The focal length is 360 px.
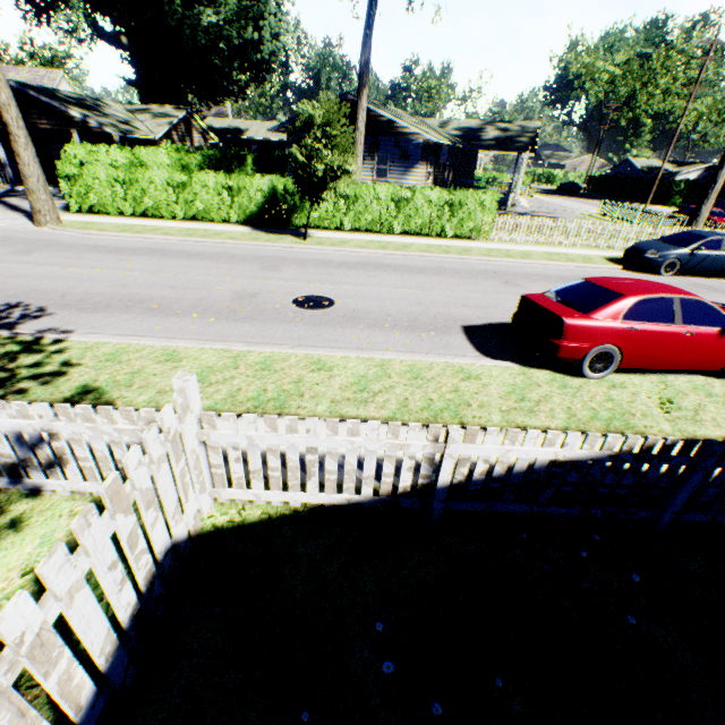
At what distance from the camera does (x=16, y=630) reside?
1646mm

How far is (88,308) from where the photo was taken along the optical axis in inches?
329

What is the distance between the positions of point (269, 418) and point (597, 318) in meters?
5.93

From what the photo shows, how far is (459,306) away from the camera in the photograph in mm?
9992

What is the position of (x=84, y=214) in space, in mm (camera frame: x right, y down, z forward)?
(-13438, -7143, 17516)

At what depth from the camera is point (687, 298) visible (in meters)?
6.48

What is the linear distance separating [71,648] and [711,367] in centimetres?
1001

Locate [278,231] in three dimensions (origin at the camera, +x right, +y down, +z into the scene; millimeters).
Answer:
(-3925, -6085, 16859)

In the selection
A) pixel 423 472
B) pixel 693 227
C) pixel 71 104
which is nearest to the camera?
pixel 423 472

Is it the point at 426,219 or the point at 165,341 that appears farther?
the point at 426,219

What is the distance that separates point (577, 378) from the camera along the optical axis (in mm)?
6750

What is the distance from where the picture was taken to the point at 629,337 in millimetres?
6391

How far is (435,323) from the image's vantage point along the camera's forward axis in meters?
8.88

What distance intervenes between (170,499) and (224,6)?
131ft

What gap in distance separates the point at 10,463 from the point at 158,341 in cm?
358

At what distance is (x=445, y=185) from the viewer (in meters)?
30.2

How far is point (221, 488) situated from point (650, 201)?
62494mm

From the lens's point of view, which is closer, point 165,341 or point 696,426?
point 696,426

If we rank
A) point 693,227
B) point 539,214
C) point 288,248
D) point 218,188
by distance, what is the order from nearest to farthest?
point 288,248, point 218,188, point 693,227, point 539,214

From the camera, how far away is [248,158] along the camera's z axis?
2930 cm

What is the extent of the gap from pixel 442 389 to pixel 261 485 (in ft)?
11.4

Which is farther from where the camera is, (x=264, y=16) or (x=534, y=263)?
(x=264, y=16)

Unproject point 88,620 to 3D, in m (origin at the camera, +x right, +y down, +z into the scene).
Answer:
(-1.60, 1.51, 2.12)
